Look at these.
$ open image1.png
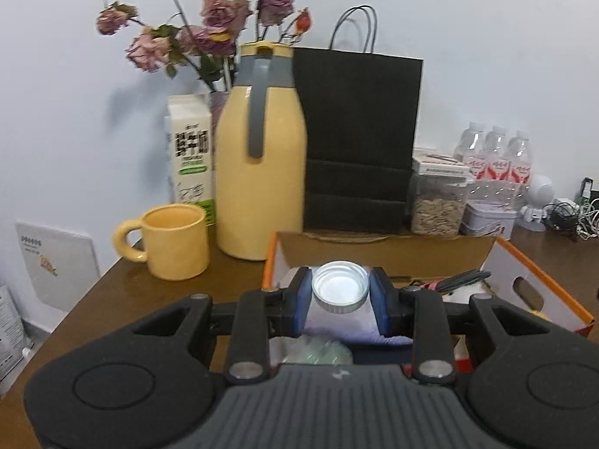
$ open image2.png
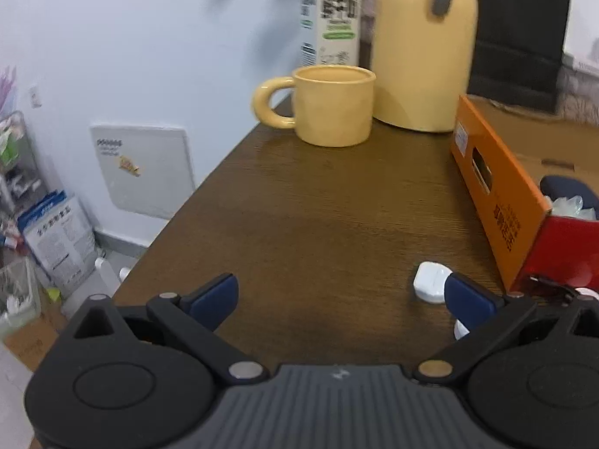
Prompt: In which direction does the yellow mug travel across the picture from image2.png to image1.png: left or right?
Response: Left.

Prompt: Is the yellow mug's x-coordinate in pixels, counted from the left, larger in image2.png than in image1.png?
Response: Yes.

